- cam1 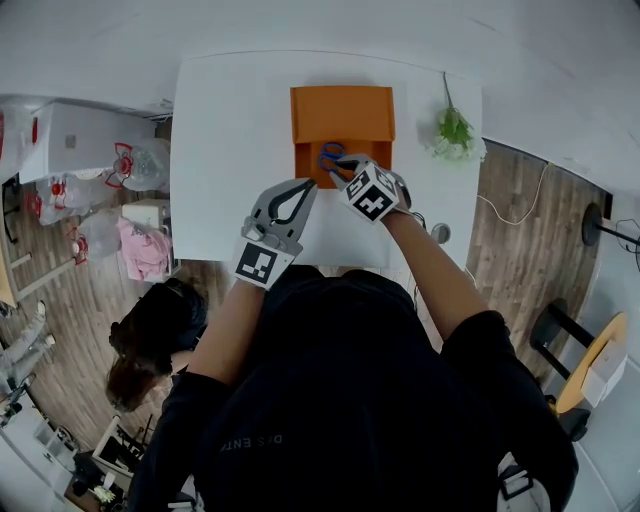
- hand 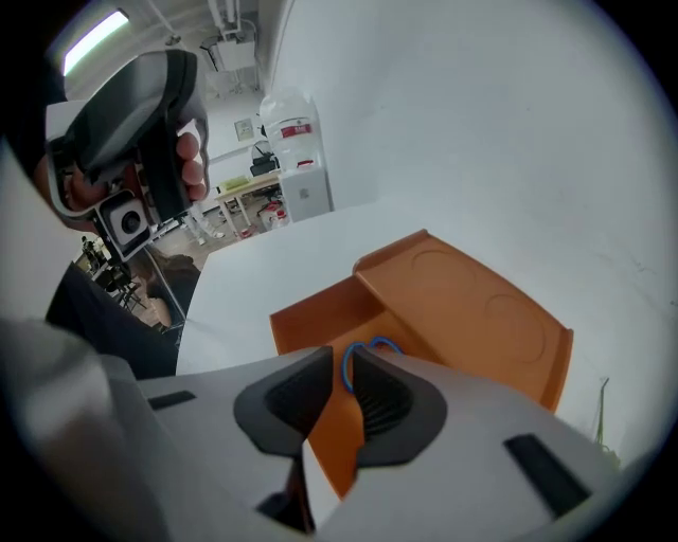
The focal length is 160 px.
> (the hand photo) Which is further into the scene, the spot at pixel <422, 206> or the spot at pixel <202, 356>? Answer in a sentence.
That would be the spot at pixel <422, 206>.
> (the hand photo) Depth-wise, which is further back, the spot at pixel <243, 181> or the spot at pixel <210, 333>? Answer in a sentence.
The spot at pixel <243, 181>, it's more distant.
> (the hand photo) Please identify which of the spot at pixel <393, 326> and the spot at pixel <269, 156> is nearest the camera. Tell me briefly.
Going with the spot at pixel <393, 326>.
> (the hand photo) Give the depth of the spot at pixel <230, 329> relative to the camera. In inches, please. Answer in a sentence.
The camera is 8.4 inches from the spot at pixel <230, 329>.
